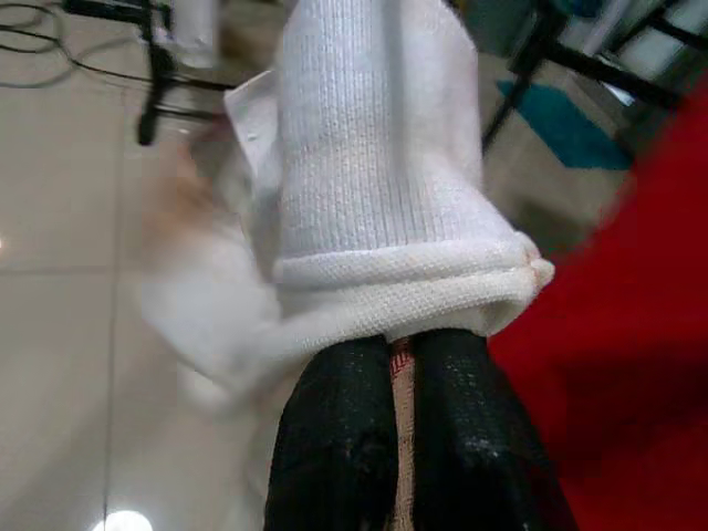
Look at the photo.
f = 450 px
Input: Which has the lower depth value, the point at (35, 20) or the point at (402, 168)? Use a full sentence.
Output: For the point at (35, 20) versus the point at (402, 168), closer to the camera is the point at (402, 168).
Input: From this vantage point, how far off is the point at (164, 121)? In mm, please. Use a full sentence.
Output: In camera coordinates, the point at (164, 121) has a depth of 1024 mm.
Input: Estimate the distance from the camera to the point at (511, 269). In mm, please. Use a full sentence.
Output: Looking through the camera, the point at (511, 269) is about 77 mm away.
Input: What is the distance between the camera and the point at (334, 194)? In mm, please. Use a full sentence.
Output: The z-distance from the camera to the point at (334, 194) is 89 mm.
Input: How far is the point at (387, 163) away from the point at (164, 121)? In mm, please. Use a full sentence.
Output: The point at (164, 121) lies at a distance from the point at (387, 163) of about 1079 mm.
